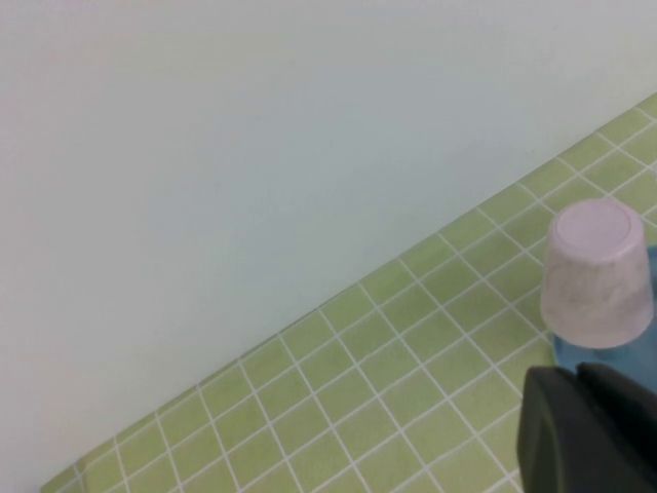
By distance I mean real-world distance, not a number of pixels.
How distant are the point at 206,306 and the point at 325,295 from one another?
11.3 cm

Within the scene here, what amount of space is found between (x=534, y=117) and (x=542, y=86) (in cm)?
2.9

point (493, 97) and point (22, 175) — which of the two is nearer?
point (22, 175)

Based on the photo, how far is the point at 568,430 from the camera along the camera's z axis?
0.088m

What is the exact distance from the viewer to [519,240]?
0.574 meters

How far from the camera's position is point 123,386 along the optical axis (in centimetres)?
52.4

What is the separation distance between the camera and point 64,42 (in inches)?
13.60

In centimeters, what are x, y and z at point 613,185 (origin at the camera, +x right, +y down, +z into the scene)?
(25.6, -6.1, 57.3)

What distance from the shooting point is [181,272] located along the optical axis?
1.585 feet

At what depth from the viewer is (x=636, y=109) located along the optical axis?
62.5 centimetres

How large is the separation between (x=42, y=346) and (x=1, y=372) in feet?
0.113

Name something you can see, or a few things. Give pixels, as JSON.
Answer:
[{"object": "cup", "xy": [597, 273]}]

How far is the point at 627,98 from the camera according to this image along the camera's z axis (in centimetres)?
60.3

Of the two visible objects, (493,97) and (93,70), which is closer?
(93,70)

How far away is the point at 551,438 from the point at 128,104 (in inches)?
13.79

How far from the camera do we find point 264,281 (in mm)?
529

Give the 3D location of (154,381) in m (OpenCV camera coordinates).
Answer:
(-0.151, 0.111, 0.536)
